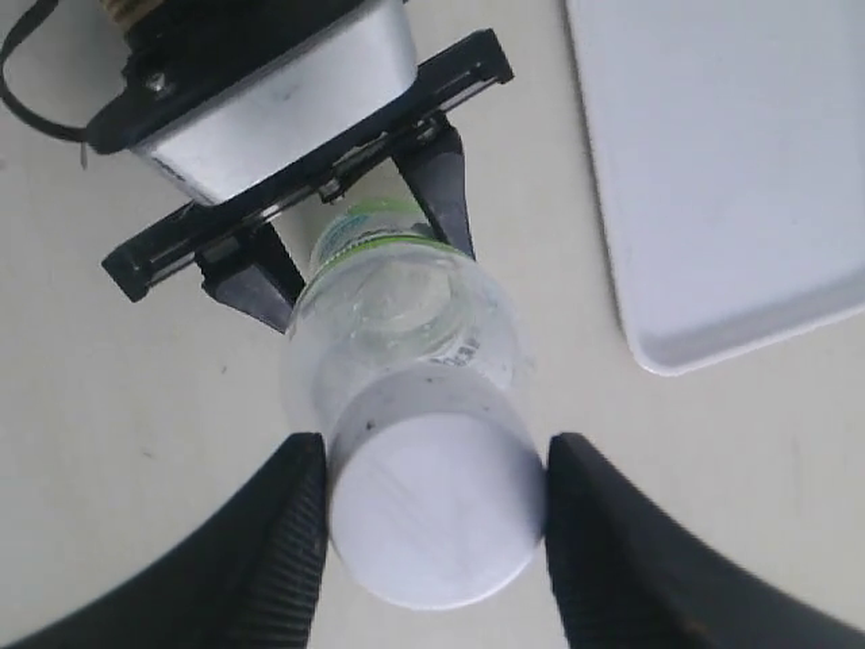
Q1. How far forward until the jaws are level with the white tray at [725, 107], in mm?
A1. 295 millimetres

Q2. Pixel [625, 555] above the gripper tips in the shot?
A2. No

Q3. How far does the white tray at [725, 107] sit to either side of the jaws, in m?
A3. 0.170 metres right

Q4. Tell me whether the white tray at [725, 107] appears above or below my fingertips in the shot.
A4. Above

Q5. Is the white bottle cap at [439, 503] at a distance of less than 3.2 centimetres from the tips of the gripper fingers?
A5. Yes

